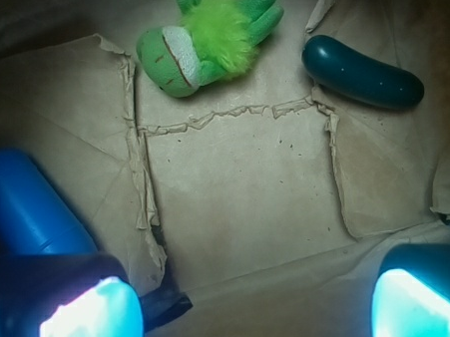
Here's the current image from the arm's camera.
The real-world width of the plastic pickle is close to 0.9 in.
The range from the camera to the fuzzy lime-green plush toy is 6.1 in.
